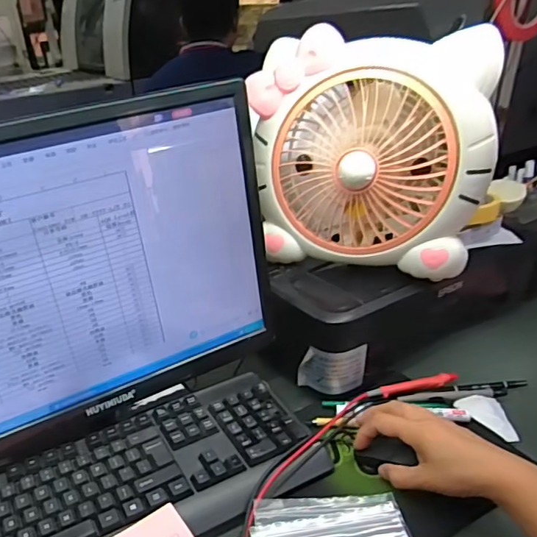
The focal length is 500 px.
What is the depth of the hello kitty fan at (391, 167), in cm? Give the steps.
Edges: (375, 37), (375, 265)
Real span ≈ 26.2 cm
Apparent span = 265 - 37 = 228 px
Distance from the camera = focal length * real span / apparent span = 500 * 26.2 / 228 = 57.5 cm
